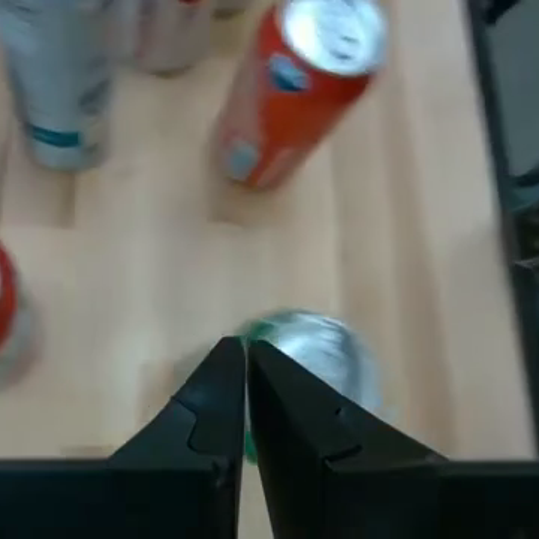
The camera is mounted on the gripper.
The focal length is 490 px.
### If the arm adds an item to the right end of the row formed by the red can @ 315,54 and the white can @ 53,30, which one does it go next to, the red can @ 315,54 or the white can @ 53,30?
The red can.

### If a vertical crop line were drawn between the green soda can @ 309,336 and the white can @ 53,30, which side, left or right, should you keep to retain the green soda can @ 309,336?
Right.

